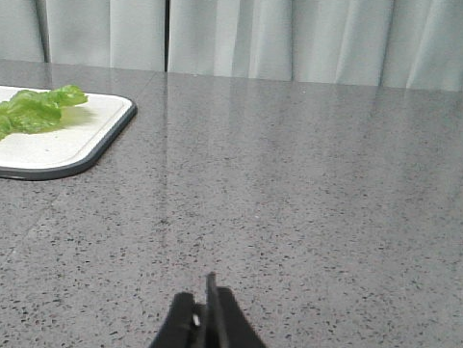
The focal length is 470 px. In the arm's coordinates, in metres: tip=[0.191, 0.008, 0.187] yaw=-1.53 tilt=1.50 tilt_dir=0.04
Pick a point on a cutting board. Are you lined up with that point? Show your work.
Cutting board: at (64, 147)
Spot straight below the gripper: below the image
Gap right in the image ≈ -0.122 m
Gap up in the image ≈ 0.309 m
Image right, in the arm's axes = (cos(yaw), sin(yaw)) = (cos(-1.53), sin(-1.53)) = (0.041, -0.999)
Image up, in the arm's axes = (-sin(yaw), cos(yaw)) = (0.999, 0.041)
Move = gap right · image right + gap up · image up = -0.122 · (0.041, -0.999) + 0.309 · (0.999, 0.041) = (0.304, 0.135) m
New position = tip + move = (0.191, 0.008) + (0.304, 0.135) = (0.495, 0.143) m
Distance to move = √(0.304² + 0.135²) = 0.333 m
Lined up (within 0.02 m)? 0.333 ≥ 0.02, so no
